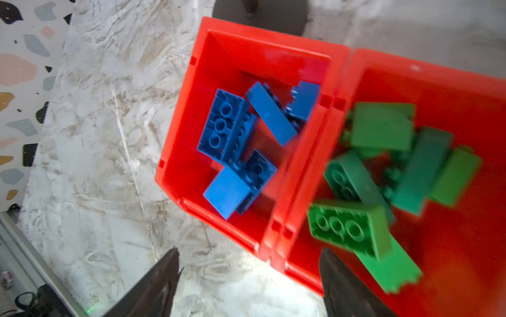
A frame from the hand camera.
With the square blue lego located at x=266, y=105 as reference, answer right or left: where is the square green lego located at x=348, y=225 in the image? right
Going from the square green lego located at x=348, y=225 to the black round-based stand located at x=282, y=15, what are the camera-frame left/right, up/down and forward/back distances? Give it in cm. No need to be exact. left 4 / up 19 / forward 5
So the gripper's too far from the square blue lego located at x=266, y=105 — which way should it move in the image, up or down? up
